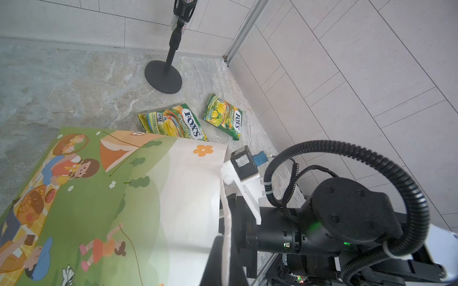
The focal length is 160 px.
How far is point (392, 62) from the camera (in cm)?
44.3
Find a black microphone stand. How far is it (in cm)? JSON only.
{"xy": [163, 75], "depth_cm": 49.6}
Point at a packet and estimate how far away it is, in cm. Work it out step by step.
Pixel: (174, 121)
Opposite edges: (137, 113), (198, 122)
Size in pixels = sqrt((198 - 137)^2 + (122 - 113)^2) = 62 px
True size: about 16.6 cm
Depth = focal length * true size / size in pixels = 160 * 16.6 / 62 = 42.8 cm
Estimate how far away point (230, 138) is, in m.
0.553
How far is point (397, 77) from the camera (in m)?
0.446
